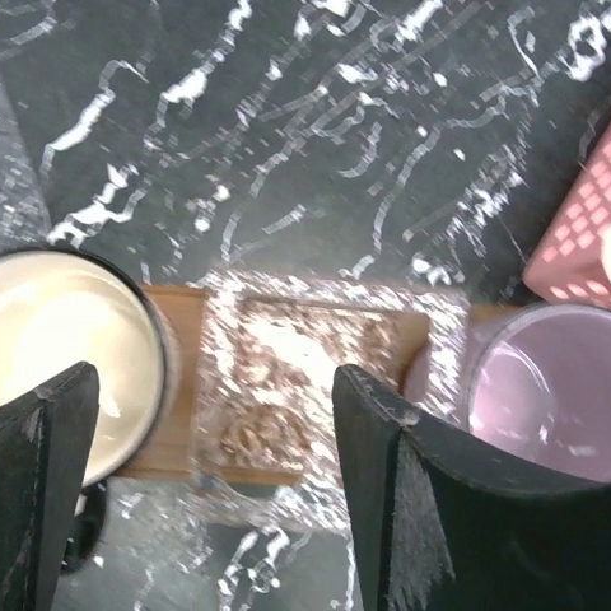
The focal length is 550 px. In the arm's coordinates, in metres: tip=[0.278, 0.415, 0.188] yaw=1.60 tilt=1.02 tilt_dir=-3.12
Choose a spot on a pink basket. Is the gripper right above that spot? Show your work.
Pink basket: pixel (568, 267)
Where the gripper would land: (217, 381)
Gap right in the image ≈ 0.175 m
Gap up in the image ≈ 0.056 m
Image right, in the arm's axes = (cos(yaw), sin(yaw)) = (cos(1.60), sin(1.60)) = (-0.029, 1.000)
Image up, in the arm's axes = (-sin(yaw), cos(yaw)) = (-1.000, -0.029)
Move = gap right × image right + gap up × image up = 0.175 × (-0.029, 1.000) + 0.056 × (-1.000, -0.029) = (-0.061, 0.173) m
New position = tip + move = (0.278, 0.415) + (-0.061, 0.173) = (0.217, 0.588) m
Distance to move = √((-0.061)² + 0.173²) = 0.183 m
Lined up (within 0.02 m)? 0.183 ≥ 0.02, so no
